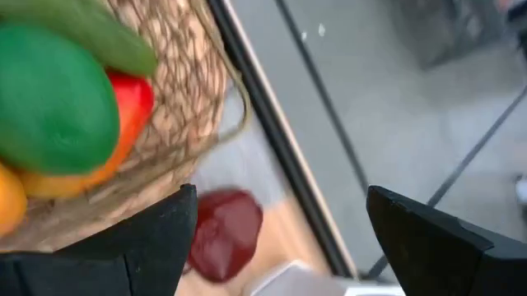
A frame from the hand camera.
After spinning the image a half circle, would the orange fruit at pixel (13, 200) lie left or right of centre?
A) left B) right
B
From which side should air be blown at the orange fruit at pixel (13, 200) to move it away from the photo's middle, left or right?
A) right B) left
A
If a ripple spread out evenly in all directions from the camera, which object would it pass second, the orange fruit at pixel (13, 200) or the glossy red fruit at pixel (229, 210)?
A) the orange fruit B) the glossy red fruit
B
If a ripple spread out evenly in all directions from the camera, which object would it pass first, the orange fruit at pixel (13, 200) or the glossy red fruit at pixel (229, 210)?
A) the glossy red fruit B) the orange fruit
B
